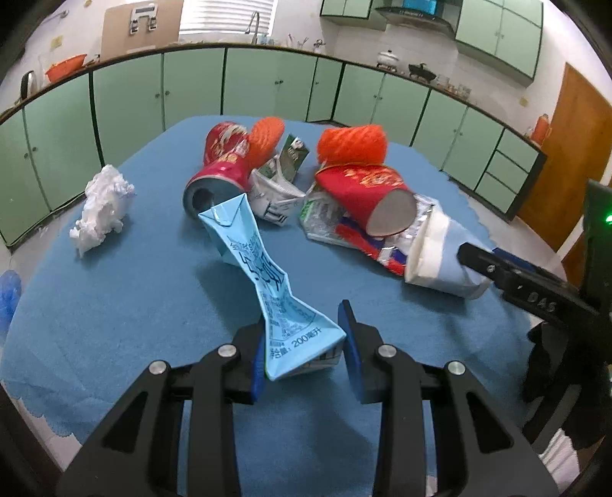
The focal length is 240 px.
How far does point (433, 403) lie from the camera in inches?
2.45

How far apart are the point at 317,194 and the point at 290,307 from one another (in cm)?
13.6

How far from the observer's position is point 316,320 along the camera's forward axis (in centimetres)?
9.8

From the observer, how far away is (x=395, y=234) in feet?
0.643

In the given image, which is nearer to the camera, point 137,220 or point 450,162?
point 137,220

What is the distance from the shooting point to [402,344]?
14.6cm

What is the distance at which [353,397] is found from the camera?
117 mm

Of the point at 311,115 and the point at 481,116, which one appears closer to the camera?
the point at 481,116

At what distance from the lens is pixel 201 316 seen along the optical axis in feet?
0.454

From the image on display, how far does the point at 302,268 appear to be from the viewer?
0.598ft

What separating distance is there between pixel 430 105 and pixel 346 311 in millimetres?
2225

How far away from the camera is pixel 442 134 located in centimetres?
163.9

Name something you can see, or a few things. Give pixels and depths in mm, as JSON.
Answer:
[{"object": "light-blue carton", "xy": [264, 267], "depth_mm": 126}]

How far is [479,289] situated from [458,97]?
2117 millimetres

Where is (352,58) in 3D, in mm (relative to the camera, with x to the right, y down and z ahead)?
(551, -2398, 2159)

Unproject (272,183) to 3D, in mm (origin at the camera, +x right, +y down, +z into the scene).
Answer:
(-31, -58, 195)

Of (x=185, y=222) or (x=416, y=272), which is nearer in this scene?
(x=416, y=272)

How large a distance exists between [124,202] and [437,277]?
272 millimetres
